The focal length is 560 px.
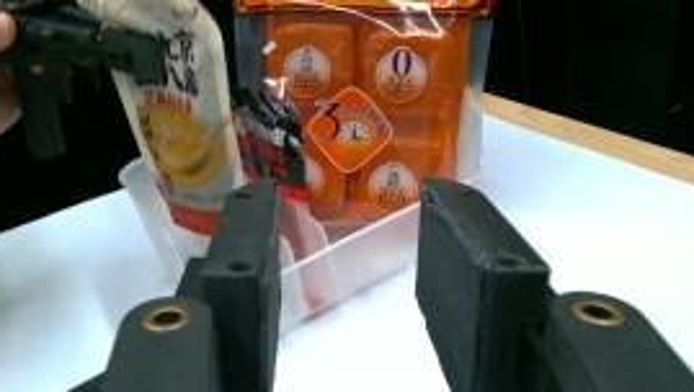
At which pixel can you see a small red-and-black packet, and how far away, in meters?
(274, 143), 0.322 meters

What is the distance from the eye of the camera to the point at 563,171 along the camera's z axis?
485 mm

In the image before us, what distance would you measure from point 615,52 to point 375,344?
154.0 centimetres

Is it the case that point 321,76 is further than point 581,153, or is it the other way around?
point 581,153

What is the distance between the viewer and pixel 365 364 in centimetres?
32.8

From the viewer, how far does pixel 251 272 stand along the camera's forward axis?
7.3cm

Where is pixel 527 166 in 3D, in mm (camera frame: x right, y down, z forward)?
(155, -26, 499)

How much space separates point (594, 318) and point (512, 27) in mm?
1631

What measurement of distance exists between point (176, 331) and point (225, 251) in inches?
0.64

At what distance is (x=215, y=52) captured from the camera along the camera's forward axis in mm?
289

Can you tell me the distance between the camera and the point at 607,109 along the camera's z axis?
170.5cm

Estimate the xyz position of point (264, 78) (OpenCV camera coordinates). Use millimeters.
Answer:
(-62, -88, 414)

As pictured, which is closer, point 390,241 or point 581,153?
point 390,241

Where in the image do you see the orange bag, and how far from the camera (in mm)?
(365, 45), 395 mm

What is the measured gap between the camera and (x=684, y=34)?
148.3 centimetres

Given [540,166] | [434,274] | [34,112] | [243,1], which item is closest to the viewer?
[434,274]

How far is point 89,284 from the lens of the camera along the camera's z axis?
1.399 feet

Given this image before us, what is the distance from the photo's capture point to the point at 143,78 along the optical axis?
12.39 inches

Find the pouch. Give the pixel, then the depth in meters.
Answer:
(176, 101), 0.315 meters

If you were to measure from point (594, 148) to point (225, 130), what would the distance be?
0.367m
